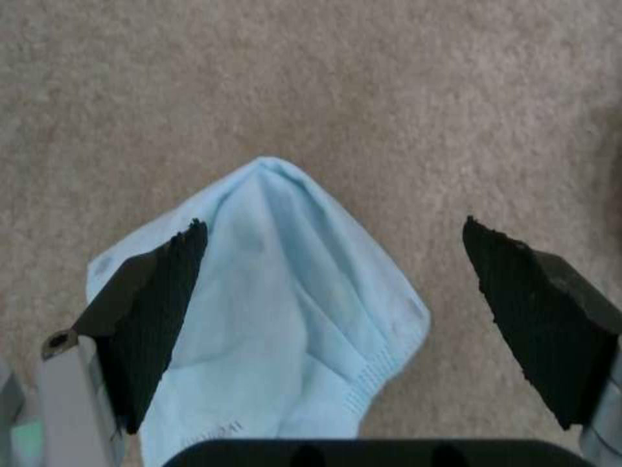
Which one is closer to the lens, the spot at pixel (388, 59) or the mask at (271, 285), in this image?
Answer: The mask at (271, 285)
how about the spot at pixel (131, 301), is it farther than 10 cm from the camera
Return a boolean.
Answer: False
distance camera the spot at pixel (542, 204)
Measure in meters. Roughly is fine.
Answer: 0.17 m
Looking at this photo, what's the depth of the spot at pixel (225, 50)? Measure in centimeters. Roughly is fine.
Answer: 18 cm
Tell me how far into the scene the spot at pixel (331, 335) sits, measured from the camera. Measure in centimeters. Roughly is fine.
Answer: 15 cm
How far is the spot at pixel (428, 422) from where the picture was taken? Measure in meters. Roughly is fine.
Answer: 0.16 m
